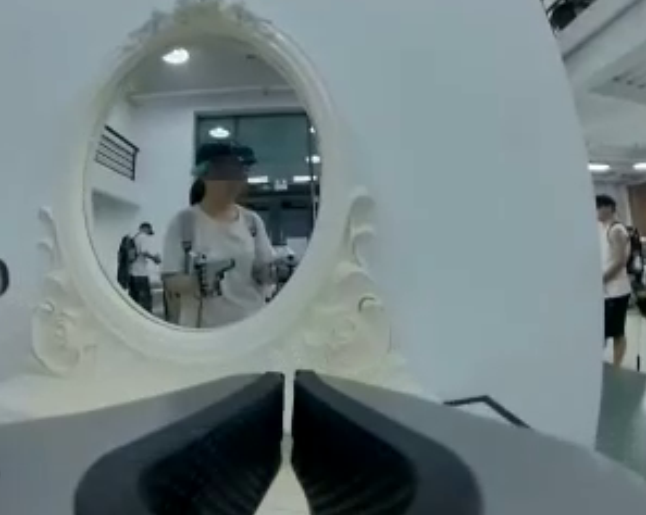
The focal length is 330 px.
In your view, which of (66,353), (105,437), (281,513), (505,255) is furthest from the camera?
(505,255)

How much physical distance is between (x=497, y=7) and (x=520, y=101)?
0.276m

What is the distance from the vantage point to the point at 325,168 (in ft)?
1.832

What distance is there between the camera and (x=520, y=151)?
637mm

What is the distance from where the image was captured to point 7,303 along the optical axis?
496mm

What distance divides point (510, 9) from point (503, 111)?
33.7cm

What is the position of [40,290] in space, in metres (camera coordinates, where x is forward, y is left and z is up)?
(0.501, 0.532, -0.079)

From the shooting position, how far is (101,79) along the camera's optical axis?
0.501 m

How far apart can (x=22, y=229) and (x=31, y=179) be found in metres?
0.103

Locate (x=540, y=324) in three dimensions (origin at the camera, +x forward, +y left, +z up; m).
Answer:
(0.639, -0.459, -0.152)

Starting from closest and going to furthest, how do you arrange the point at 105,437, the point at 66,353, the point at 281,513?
1. the point at 105,437
2. the point at 281,513
3. the point at 66,353

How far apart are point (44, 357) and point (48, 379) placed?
0.042m

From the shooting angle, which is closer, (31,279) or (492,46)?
(31,279)

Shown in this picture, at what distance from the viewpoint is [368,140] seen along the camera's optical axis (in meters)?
0.572

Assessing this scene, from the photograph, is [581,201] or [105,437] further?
[581,201]

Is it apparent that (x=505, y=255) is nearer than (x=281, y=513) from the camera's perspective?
No

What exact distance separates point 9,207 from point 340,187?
67.1 cm

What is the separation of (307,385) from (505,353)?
656mm

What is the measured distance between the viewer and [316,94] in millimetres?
545

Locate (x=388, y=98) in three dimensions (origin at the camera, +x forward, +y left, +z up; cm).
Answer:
(58.3, -13.0, 30.3)

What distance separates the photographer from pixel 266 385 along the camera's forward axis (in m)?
0.103

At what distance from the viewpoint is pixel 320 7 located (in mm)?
565

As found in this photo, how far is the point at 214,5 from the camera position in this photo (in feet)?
1.655
